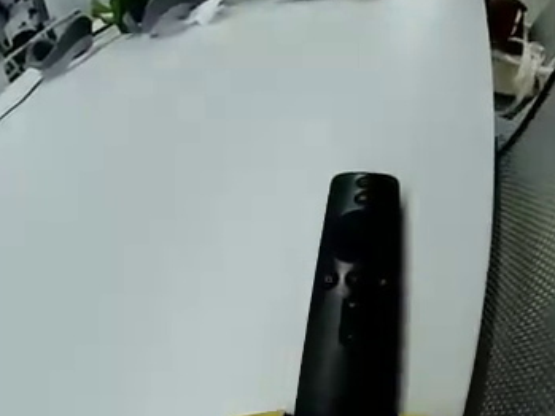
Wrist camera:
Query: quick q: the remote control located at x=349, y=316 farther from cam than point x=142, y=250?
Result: no
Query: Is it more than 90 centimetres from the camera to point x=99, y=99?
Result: no
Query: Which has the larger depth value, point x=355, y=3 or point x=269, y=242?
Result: point x=355, y=3
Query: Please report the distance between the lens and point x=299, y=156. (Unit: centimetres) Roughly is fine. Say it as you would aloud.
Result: twenty-one centimetres
